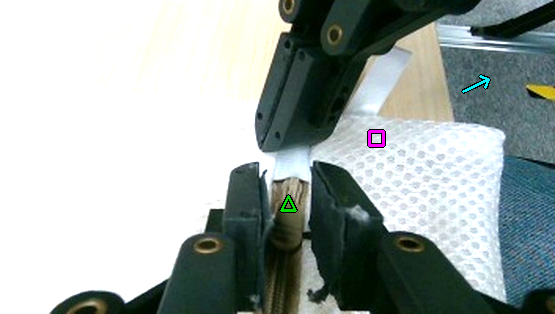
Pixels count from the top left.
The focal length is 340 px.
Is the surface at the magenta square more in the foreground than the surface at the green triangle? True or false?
False.
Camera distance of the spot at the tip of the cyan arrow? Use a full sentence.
The estimated depth of the spot at the tip of the cyan arrow from the camera is 1104 mm.
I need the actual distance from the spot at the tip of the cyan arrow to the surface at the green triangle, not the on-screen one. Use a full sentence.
The actual distance between the spot at the tip of the cyan arrow and the surface at the green triangle is close to 1228 mm.
